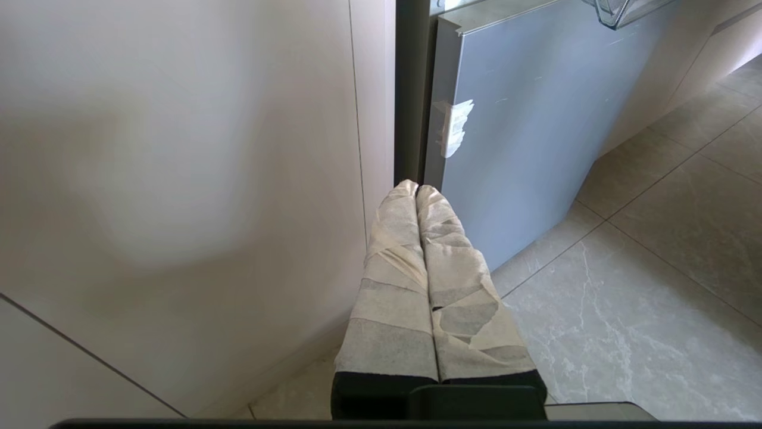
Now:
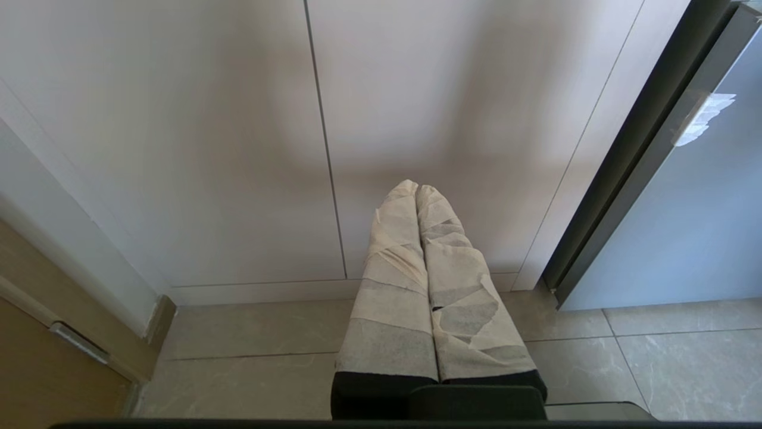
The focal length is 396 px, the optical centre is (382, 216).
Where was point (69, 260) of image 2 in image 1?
out of view
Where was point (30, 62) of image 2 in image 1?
out of view
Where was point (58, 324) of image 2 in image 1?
out of view
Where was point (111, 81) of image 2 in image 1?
out of view
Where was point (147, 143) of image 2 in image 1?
out of view
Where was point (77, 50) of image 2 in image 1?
out of view
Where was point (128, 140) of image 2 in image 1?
out of view
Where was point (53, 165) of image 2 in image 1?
out of view
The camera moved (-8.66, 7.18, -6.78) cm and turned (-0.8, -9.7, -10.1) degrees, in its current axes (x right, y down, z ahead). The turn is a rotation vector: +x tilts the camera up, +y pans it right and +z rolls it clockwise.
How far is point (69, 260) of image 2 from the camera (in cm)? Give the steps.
In image 1: out of view, so can't triangulate
Depth ≈ 71.8 cm
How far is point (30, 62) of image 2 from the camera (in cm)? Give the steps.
In image 1: out of view, so can't triangulate
Depth ≈ 54.1 cm
